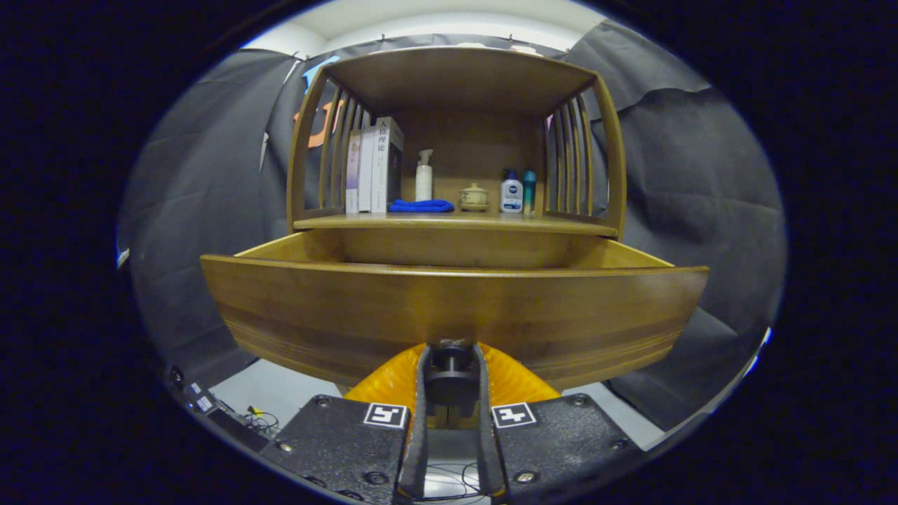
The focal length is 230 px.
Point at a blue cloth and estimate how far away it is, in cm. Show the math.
Position in the image: (421, 205)
Endpoints: (389, 206), (454, 206)
Apparent span = 454 - 389 = 65 px
Real span ≈ 14.9 cm
Distance from the camera = focal length · real span / apparent span = 230 · 14.9 / 65 = 52.7 cm
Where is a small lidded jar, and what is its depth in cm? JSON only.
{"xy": [473, 197], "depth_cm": 54.8}
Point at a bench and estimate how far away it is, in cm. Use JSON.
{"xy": [456, 223], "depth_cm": 30.6}
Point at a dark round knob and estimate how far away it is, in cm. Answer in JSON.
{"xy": [451, 363], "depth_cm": 11.6}
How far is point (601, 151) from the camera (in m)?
0.775
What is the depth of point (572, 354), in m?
0.151
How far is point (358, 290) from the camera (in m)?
0.131
